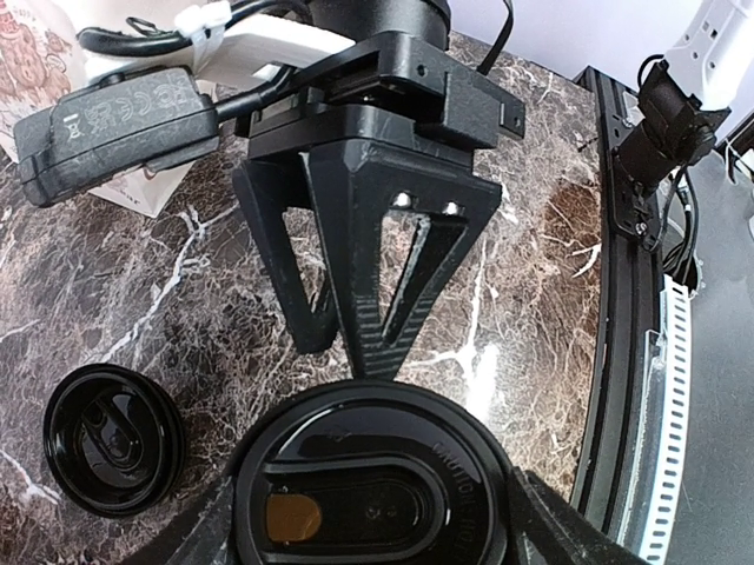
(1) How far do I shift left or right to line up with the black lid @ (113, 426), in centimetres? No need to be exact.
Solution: Roughly 15 centimetres to the left for the black lid @ (113, 426).
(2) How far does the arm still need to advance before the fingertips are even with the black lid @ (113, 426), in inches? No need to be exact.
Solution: Looks like 3 inches.
